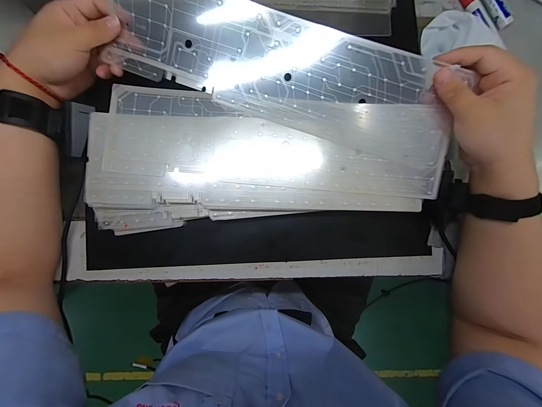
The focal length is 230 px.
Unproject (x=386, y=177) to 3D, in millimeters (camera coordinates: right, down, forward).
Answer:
(148, -34, 297)

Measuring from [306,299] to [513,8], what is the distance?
0.612 meters

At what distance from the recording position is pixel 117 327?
1019mm

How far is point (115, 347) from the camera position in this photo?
3.291ft

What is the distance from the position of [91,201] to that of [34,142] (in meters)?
0.089

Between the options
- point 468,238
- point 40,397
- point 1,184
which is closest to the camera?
point 40,397

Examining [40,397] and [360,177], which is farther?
[360,177]

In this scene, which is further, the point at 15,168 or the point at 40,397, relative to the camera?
the point at 15,168

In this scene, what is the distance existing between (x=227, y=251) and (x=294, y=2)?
1.211 ft

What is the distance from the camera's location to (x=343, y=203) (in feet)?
0.963

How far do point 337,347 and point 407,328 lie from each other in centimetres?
41.9

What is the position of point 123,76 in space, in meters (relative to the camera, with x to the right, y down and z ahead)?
(-0.185, -0.158, 0.289)

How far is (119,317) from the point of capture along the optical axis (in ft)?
3.366

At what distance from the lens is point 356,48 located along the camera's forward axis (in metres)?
0.258

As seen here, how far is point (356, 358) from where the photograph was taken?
1.054 feet

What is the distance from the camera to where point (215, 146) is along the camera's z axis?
0.946 feet

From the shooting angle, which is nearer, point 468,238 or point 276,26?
point 276,26

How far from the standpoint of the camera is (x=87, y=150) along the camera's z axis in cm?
28.3

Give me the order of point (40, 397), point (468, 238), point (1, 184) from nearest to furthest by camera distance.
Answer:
point (40, 397) → point (1, 184) → point (468, 238)

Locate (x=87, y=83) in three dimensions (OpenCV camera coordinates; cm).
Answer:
(-24.3, -15.9, 30.7)

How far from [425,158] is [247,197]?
0.226 metres

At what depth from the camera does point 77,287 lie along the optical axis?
0.909m

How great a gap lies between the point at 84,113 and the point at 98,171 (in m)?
0.075
